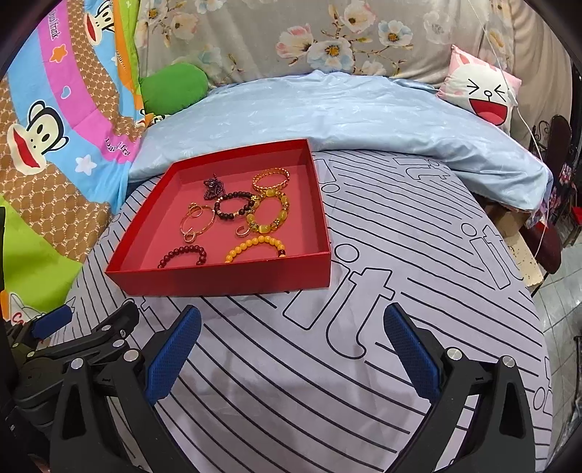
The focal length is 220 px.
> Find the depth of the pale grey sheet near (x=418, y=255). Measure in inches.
8.4in
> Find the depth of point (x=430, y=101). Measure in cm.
59.6cm
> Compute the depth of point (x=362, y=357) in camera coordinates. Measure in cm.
15.7cm
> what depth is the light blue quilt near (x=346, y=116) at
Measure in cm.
43.1cm
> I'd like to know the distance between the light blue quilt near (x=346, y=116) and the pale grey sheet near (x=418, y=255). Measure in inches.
14.4in
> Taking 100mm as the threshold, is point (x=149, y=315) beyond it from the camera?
yes
